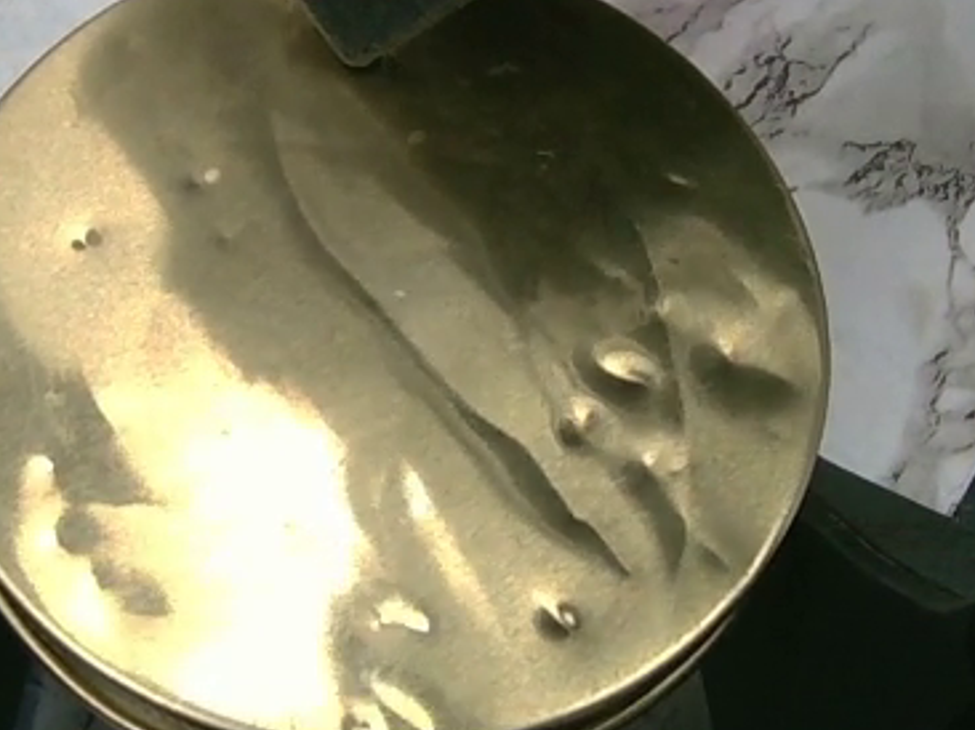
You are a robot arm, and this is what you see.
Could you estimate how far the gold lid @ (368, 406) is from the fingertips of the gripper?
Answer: 2.4 inches.
